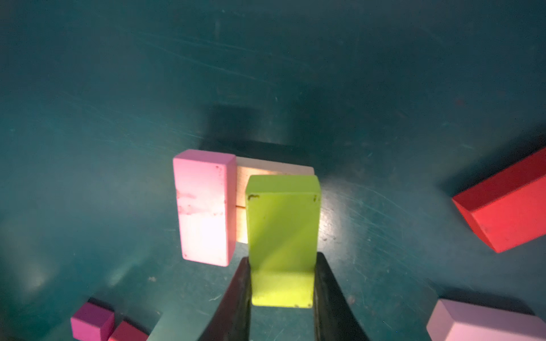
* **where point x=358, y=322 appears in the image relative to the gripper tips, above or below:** below
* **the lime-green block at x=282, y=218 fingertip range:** 3.5 cm
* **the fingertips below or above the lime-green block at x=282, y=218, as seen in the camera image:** below
